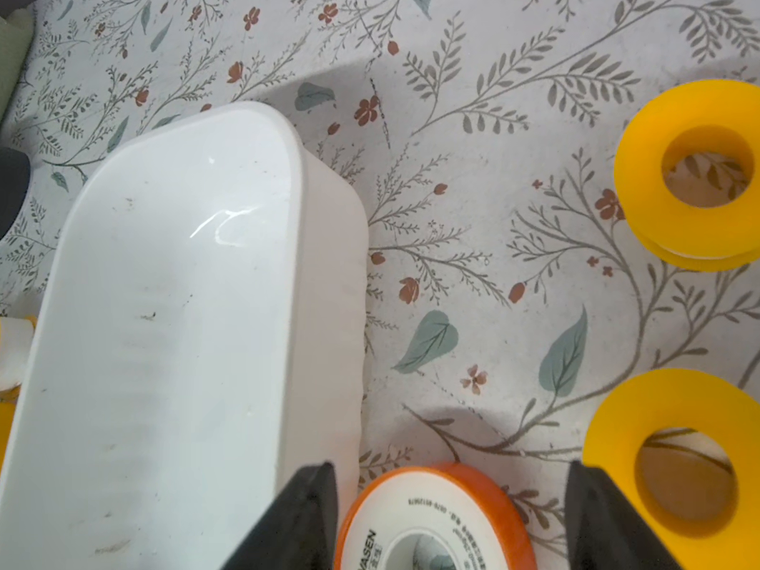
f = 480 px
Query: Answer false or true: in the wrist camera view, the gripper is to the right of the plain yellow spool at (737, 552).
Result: false
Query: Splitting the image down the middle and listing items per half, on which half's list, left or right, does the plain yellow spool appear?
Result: right
